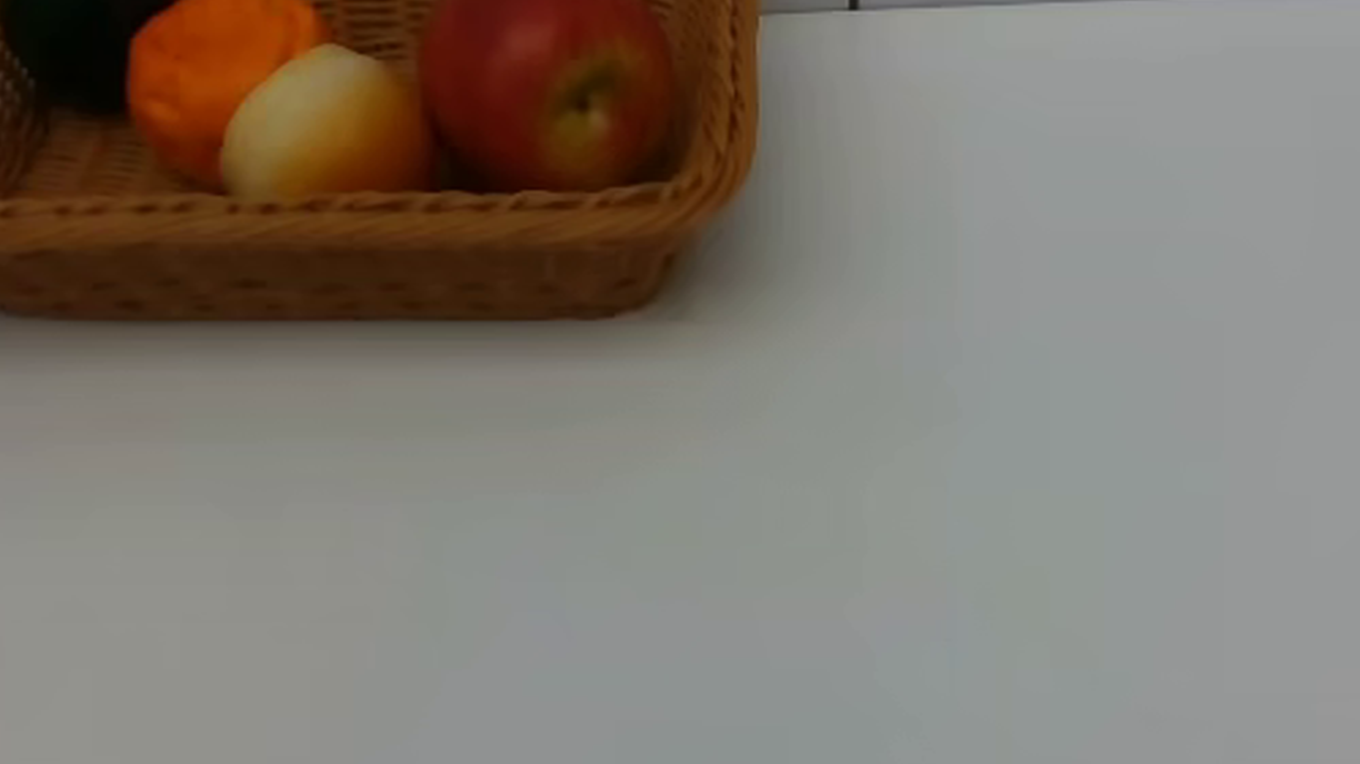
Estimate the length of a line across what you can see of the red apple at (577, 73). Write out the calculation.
Physical size ≈ 8.4 cm
Endpoints: (420, 73), (673, 73)
Apparent size = 673 - 420 = 253 px
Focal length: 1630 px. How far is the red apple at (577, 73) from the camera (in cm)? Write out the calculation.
Depth = focal length × physical size / apparent size = 1630 × 8.4 / 253 = 54.1 cm
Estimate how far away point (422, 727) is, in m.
0.45
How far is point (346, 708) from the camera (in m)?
0.46
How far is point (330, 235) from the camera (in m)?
0.49
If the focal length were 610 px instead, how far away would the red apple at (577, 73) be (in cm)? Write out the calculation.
Depth = focal length × physical size / apparent size = 610 × 8.4 / 253 = 20.3 cm
